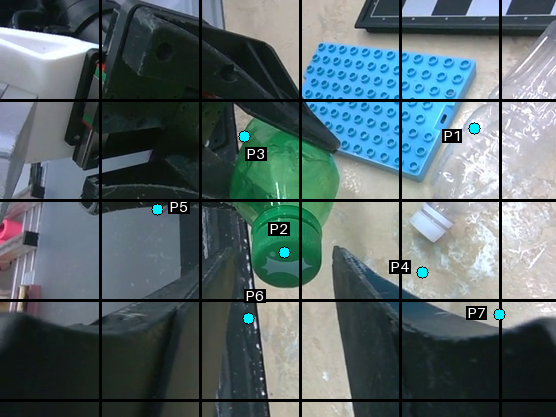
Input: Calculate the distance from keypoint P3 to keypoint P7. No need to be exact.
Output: 25 cm
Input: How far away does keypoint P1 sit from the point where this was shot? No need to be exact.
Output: 28 cm
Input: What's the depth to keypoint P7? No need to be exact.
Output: 28 cm
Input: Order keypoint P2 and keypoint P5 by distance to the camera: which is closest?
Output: keypoint P2
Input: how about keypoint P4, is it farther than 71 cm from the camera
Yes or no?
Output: no
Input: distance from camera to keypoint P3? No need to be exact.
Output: 23 cm
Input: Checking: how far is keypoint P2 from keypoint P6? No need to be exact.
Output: 28 cm
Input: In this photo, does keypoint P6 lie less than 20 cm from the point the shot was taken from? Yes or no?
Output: no
